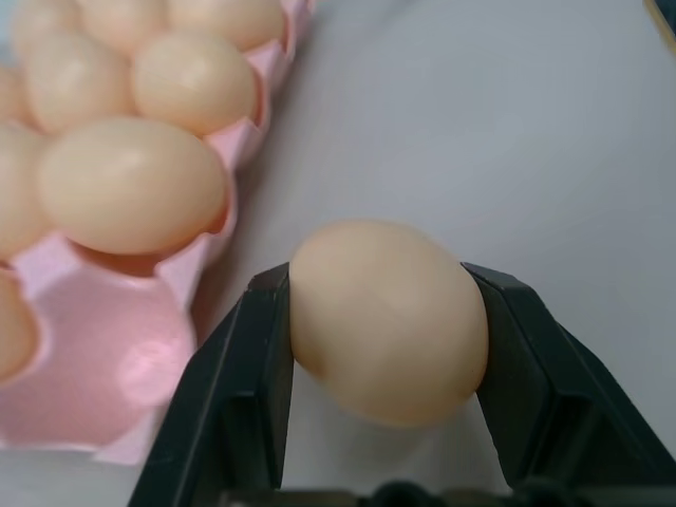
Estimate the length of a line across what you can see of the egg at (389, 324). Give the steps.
Real size ≈ 4.1 cm
Edges: (387, 221), (391, 425)
Size in pixels = sqrt((391 - 387)^2 + (425 - 221)^2) = 204 px
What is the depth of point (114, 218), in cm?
10.4
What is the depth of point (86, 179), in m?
0.102
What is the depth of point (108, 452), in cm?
9.0
